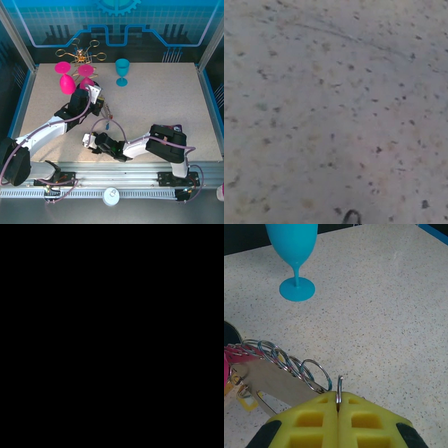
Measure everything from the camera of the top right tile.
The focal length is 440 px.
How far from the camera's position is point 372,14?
0.229 metres

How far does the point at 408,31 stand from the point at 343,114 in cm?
7.6

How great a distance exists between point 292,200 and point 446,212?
67 millimetres

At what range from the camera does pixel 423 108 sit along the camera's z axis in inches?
8.18

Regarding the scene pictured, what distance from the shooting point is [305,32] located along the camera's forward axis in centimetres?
19.9

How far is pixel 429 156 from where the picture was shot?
0.192 metres

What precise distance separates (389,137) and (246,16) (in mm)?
79

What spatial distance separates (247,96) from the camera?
16.5 centimetres

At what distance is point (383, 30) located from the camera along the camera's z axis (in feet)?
0.744

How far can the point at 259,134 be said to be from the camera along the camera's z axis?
158 millimetres

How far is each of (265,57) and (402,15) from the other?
9.2 cm

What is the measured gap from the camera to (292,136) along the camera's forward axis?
6.46 inches

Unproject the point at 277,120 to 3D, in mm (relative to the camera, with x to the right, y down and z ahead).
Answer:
(-22, 3, 165)

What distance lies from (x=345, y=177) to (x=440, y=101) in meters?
0.074

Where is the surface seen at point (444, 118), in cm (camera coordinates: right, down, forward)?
(4.9, 0.3, 21.1)

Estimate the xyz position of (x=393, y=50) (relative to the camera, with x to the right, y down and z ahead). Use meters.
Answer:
(0.027, -0.029, 0.221)

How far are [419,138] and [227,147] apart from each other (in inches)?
3.40

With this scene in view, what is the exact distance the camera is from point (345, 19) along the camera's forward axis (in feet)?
0.712
